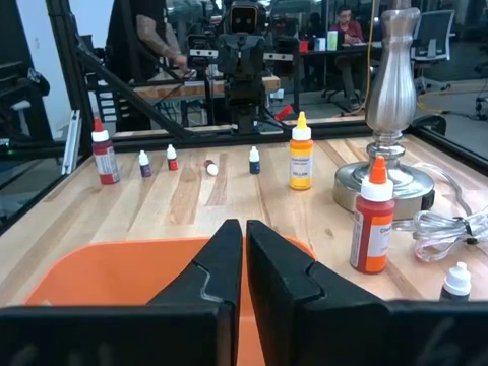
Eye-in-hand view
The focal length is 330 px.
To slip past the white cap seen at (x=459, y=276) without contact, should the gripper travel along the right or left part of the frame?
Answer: left
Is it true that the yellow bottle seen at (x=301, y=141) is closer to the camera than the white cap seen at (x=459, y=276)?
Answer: no
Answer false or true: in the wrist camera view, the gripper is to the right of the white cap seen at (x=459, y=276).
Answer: false
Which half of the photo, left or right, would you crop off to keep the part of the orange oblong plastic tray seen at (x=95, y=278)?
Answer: right
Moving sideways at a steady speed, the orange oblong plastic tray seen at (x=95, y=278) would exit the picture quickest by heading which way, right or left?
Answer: left
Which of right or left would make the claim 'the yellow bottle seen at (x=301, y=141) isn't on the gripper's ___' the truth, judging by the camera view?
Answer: left
